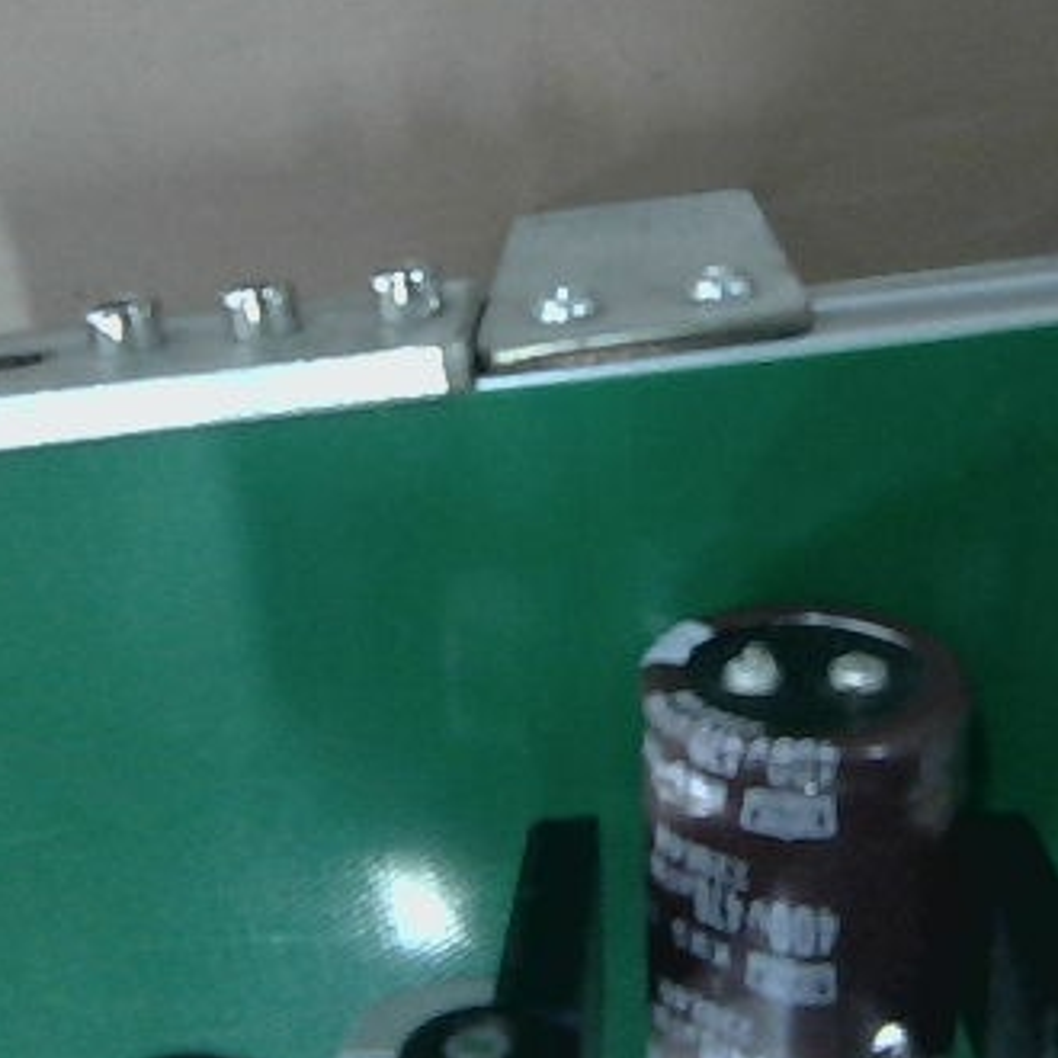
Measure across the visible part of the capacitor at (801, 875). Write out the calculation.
Physical size ~ 3.1 cm
Edge pixels: (648, 879), (972, 872)
Size in the image = sqrt((972 - 648)**2 + (879 - 872)**2) = 324 px
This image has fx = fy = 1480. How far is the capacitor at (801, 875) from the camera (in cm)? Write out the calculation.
Depth = focal length * physical size / size in the image = 1480 * 3.1 / 324 = 14.2 cm
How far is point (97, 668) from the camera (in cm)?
15.2
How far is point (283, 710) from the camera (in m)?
0.154
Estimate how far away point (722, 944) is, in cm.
13.5
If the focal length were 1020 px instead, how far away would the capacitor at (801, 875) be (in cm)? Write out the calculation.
Depth = focal length * physical size / size in the image = 1020 * 3.1 / 324 = 9.8 cm
